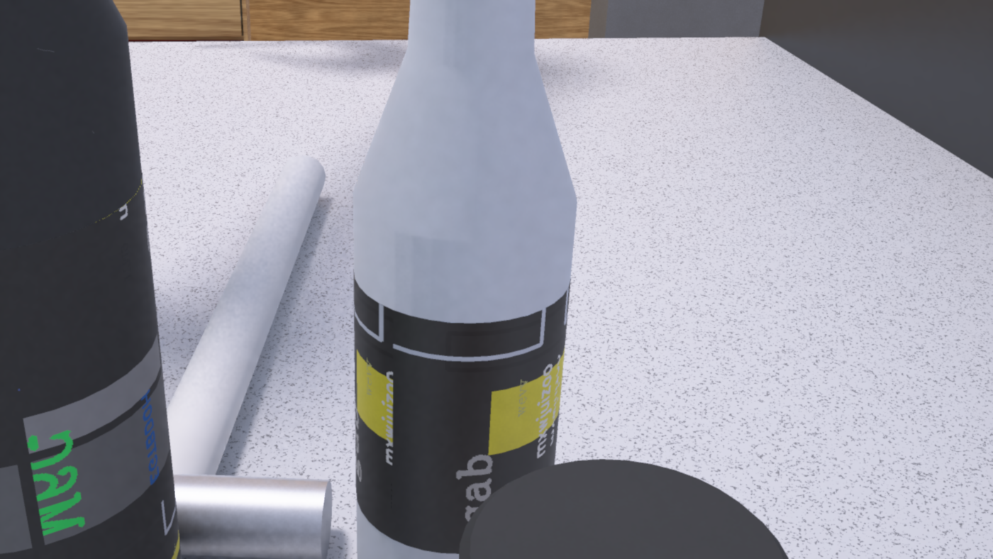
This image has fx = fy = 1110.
1. So how far away from us is the hammer seen at (220, 390) in this picture?
41.5 cm
2. So how far away from us is the point at (664, 5) in this picture?
182.4 cm
3. So how far away from us is the point at (879, 457) in this picture?
43.7 cm
